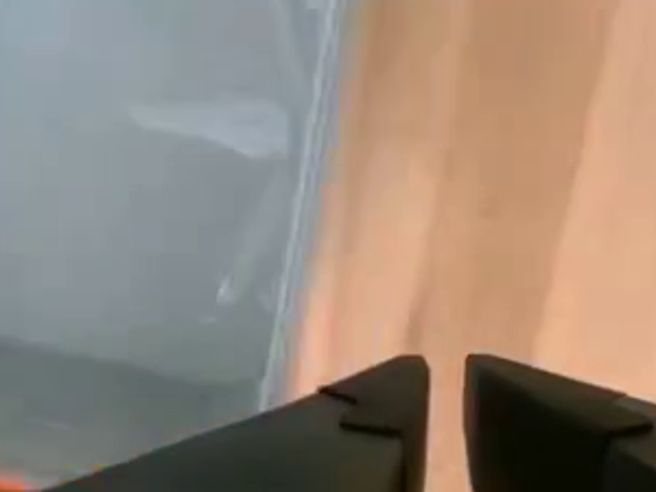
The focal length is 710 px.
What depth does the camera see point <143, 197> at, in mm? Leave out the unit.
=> 282
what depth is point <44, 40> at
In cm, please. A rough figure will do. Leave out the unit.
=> 27
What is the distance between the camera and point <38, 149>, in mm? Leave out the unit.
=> 283
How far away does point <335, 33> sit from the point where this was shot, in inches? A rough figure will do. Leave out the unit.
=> 10
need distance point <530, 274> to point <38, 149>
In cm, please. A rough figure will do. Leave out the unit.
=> 20
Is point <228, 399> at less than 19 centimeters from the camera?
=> No.
